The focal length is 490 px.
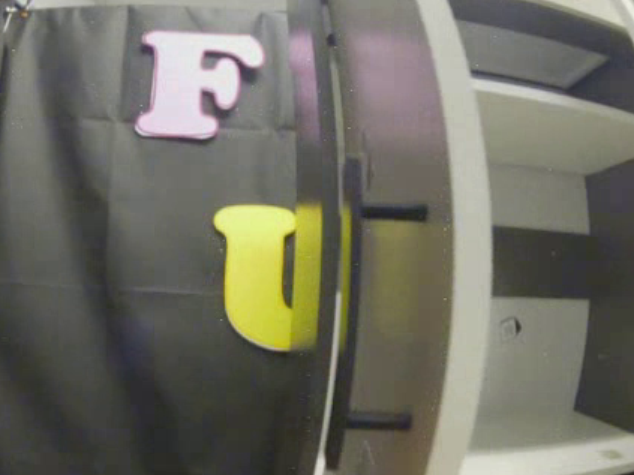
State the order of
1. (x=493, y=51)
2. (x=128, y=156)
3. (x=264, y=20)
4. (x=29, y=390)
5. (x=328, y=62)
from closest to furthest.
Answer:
(x=328, y=62), (x=493, y=51), (x=29, y=390), (x=128, y=156), (x=264, y=20)

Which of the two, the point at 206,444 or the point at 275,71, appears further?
the point at 275,71

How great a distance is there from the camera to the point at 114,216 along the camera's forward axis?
1.02m

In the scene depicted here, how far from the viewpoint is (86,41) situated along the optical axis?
3.641ft

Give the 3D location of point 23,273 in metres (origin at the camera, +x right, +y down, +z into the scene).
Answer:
(-0.648, 0.085, 0.917)

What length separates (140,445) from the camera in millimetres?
936

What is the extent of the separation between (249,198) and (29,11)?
92.3 cm

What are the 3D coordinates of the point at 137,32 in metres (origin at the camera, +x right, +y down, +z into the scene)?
(-0.440, -0.663, 1.160)

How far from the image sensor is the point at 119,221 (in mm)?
1024

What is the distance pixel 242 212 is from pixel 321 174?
0.65 m

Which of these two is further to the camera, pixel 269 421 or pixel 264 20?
pixel 264 20

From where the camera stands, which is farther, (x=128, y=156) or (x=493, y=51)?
(x=128, y=156)

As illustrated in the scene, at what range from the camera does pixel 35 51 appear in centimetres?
106.1

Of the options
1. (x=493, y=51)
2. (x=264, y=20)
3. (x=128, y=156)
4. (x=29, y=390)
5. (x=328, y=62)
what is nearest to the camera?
(x=328, y=62)

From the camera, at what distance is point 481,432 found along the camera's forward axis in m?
0.69

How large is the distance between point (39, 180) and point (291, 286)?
655 mm

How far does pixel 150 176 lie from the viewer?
1073mm

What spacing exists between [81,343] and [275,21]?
1.14 m

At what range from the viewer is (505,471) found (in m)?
0.55

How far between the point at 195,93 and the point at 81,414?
93.9 centimetres

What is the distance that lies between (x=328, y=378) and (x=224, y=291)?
64.6cm

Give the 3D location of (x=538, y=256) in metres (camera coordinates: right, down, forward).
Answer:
(0.376, 0.024, 0.736)

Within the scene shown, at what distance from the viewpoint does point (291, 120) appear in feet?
3.98
